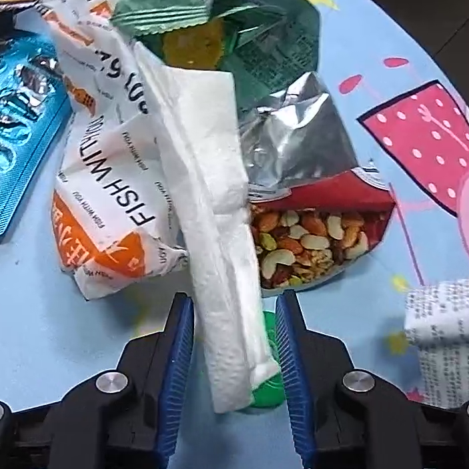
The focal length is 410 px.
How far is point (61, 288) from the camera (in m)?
0.138
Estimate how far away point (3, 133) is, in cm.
14.4
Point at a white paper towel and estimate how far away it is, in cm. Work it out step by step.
Position in the image: (192, 104)
Edge pixels: (184, 69), (255, 387)
Apparent span = √((255 − 184)² + (387 − 69)²) = 326 px
Actual span ≈ 11.4 cm
Depth = focal length × actual span ÷ apparent span = 410 × 11.4 ÷ 326 = 14.3 cm
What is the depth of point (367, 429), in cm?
6.5
